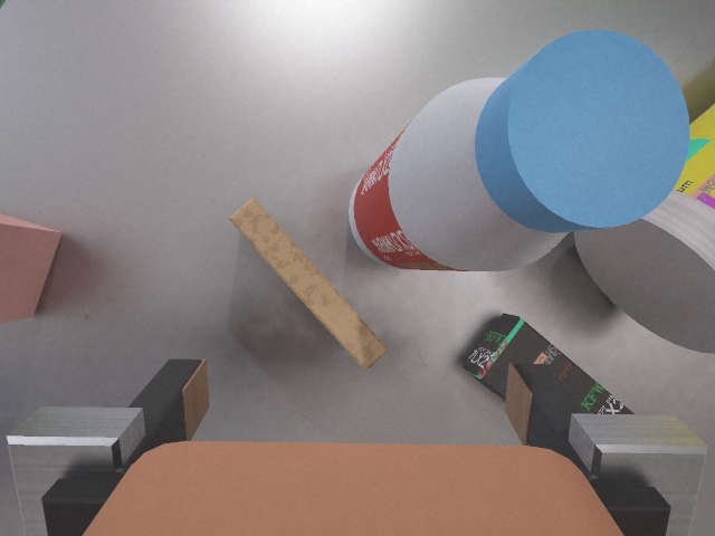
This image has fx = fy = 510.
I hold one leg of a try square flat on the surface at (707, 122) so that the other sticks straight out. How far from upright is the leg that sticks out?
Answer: about 84°
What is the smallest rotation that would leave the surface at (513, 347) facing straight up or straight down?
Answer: about 0°
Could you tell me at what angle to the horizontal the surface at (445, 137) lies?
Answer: about 70°
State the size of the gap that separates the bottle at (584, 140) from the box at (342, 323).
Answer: about 2.0 cm
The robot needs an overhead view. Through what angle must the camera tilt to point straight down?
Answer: about 8°
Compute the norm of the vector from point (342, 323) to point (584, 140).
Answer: about 9.5 cm
